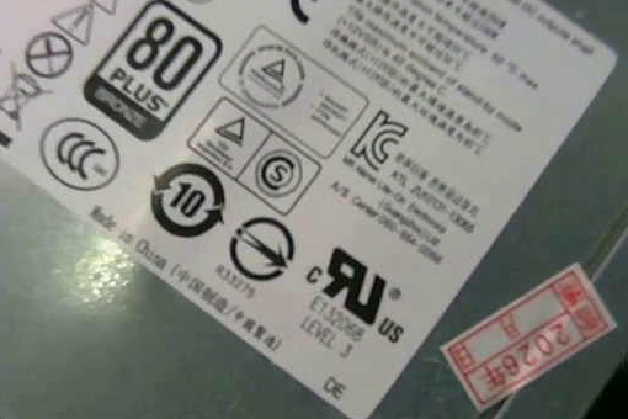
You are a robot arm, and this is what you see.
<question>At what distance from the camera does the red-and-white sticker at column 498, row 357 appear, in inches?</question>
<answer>Approx. 1.7 in.</answer>
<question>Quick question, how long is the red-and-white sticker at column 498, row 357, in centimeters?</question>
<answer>Approx. 1.5 cm.</answer>
